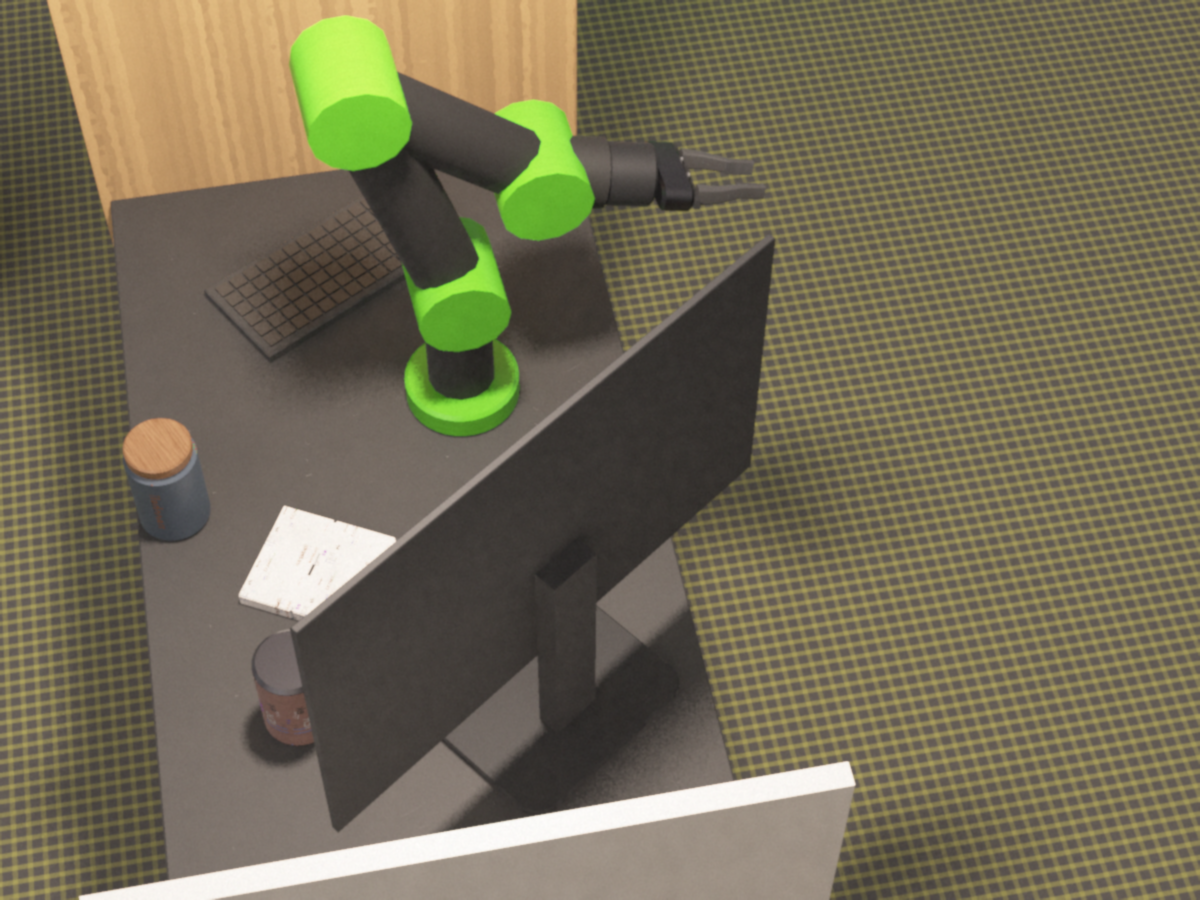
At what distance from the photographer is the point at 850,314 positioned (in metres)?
3.430

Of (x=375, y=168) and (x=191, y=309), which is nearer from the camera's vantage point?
(x=375, y=168)

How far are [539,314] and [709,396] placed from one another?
0.514 metres

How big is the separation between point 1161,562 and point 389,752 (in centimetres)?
160.4

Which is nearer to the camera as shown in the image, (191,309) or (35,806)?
(191,309)

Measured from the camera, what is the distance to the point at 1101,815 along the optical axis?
2.916 metres

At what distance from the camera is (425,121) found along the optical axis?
202.0 centimetres

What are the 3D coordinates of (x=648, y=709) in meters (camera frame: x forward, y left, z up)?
(2.157, -0.049, -0.262)

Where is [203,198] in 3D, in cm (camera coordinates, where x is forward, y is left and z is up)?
(257.2, 47.7, 30.3)

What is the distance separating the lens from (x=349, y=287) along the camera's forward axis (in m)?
2.470

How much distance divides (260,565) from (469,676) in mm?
384

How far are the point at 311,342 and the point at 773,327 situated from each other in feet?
3.762

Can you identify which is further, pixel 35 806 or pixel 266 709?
pixel 35 806

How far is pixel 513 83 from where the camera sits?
254.3 cm

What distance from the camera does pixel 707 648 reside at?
306.6 centimetres

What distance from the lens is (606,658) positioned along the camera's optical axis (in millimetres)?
2191

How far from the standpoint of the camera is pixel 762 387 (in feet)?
10.966
